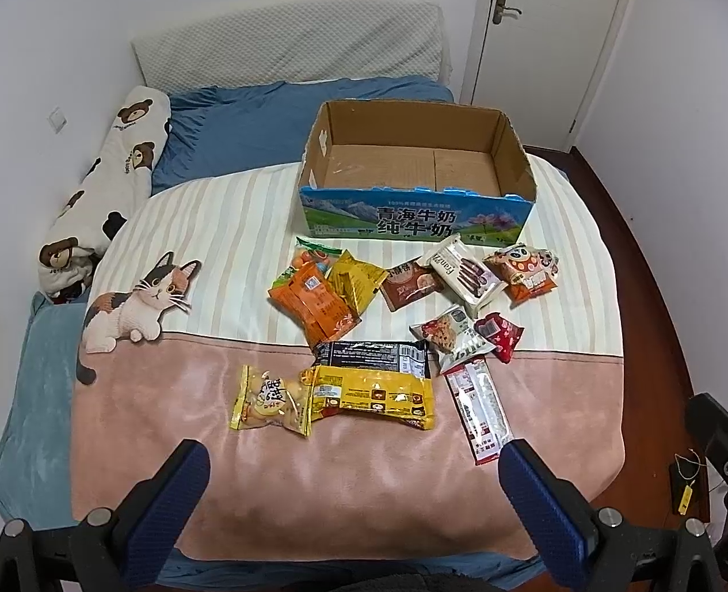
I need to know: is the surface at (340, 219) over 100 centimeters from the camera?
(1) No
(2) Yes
(1)
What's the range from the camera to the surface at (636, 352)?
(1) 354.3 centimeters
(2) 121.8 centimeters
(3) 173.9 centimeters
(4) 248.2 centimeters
(2)
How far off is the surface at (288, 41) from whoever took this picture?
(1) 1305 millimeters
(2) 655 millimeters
(1)
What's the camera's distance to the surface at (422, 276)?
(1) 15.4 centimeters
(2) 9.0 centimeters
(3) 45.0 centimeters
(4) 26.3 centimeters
(3)
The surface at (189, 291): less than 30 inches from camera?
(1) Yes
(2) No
(1)
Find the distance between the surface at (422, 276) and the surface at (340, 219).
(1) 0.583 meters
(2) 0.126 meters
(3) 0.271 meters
(2)
